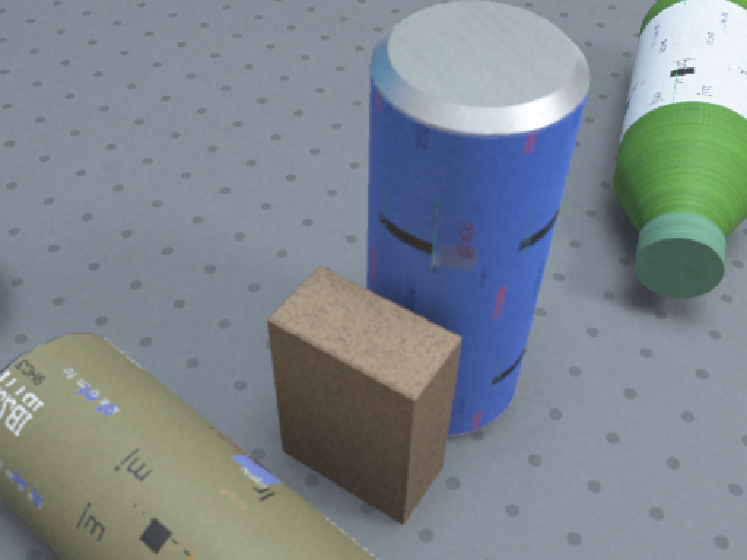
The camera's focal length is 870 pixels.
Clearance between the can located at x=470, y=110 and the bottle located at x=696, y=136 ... 5.0 cm
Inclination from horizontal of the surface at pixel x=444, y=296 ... 90 degrees
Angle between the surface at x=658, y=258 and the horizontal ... 90 degrees
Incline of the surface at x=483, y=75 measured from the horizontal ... 0 degrees
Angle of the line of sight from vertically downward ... 42 degrees
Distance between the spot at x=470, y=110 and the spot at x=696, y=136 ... 15.7 cm
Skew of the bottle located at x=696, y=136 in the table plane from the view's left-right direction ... 73 degrees
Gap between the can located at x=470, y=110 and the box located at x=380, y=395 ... 0.4 cm
